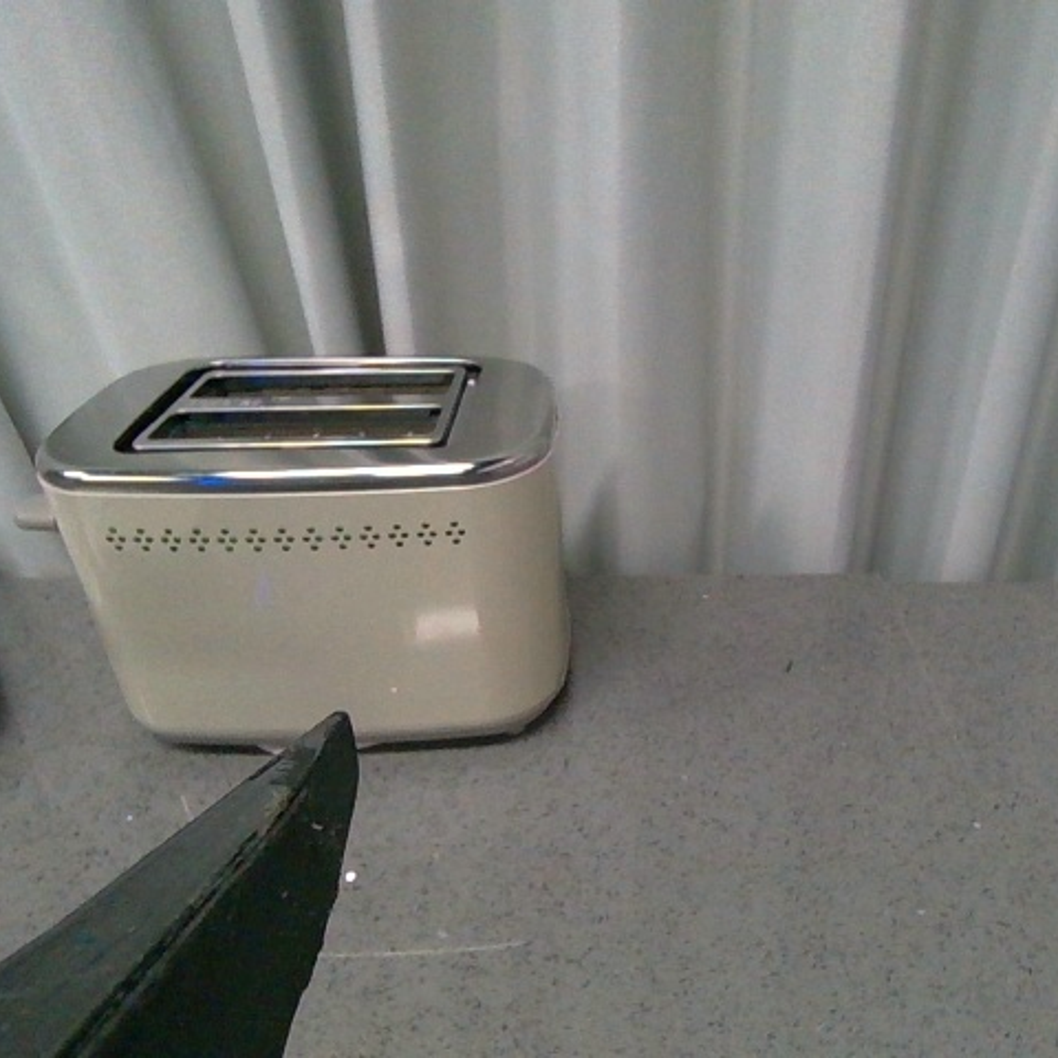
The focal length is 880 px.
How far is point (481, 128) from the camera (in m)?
0.555
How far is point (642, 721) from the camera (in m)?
0.522
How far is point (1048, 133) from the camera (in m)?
0.500
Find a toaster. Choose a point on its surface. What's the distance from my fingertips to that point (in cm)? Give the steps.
Where the fingertips would meet: at (695, 736), depth ~ 10.0 cm
Toaster: at (318, 554), depth ~ 41.9 cm
Forward = object depth - fingertip depth = 41.9 - 10.0 = 31.9 cm
Right of the fingertips ~ -15.5 cm
Down from the fingertips ~ -1.5 cm
Straight-line distance = sqrt(forward**2 + right**2 + down**2) = sqrt(31.9**2 + (-15.5)**2 + (-1.5)**2) = 35.5 cm
